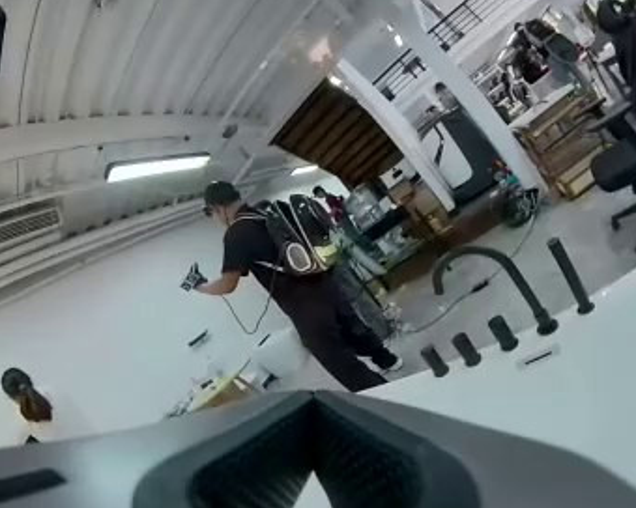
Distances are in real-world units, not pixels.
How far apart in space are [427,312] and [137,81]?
295.8 cm

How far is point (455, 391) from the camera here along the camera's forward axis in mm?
658

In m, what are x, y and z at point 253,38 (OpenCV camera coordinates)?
(-0.550, -1.886, 2.086)

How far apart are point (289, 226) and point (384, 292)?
2.35m

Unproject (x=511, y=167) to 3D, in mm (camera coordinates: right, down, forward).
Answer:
(1933, -866, 2464)

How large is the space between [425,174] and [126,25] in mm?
3134

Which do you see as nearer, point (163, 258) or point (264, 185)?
point (163, 258)

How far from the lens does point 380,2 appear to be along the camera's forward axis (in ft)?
7.74

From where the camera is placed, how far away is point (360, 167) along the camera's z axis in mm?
4499

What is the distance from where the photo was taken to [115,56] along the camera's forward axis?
1.38 m

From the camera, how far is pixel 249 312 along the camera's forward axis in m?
3.72

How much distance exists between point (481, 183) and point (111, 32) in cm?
362.8

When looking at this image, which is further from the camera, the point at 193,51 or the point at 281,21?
the point at 281,21

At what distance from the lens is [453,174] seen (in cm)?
315.3

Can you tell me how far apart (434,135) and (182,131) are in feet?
9.00

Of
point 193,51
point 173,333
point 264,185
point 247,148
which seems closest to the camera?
point 193,51

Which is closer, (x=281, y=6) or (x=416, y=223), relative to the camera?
(x=281, y=6)

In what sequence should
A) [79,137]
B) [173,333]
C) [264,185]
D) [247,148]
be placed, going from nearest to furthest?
[79,137], [173,333], [247,148], [264,185]

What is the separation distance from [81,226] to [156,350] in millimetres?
1612

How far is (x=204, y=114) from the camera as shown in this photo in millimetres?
2621

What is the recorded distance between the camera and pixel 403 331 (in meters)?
2.37

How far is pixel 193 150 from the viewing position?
300.4 centimetres

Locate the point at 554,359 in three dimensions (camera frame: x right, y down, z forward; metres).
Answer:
(0.540, 0.239, 0.518)
